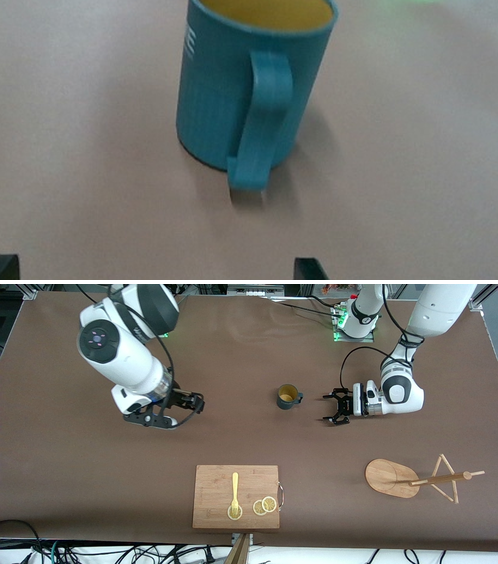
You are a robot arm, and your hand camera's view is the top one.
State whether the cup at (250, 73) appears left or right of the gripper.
Right.
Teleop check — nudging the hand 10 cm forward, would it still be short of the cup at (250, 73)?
No.
